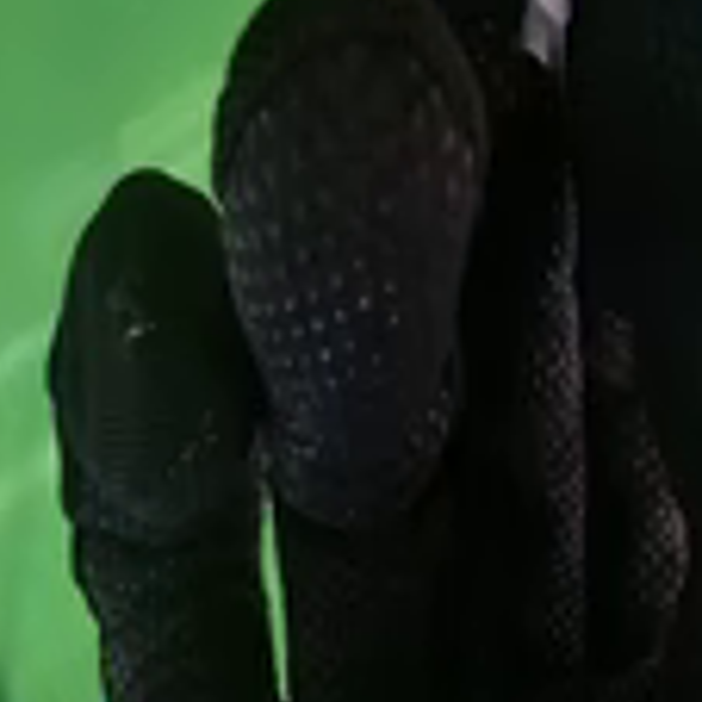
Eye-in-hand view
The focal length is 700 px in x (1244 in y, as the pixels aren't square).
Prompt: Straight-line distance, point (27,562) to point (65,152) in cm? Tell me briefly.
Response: Approximately 38.0 centimeters.

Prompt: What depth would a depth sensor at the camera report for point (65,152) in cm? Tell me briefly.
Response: I'd say 113.1 centimeters.

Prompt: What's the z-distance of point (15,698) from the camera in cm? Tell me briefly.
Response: 124.3 centimeters from the camera.

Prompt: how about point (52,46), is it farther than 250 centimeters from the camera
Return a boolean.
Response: false

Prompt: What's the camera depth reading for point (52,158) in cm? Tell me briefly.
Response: 112.8 centimeters, roughly.

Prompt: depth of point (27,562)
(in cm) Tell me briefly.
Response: Maybe 121.8 centimeters.

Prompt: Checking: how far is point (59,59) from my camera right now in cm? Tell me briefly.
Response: It's 110.4 centimeters away.

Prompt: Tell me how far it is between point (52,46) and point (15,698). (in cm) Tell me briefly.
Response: Roughly 59.9 centimeters.

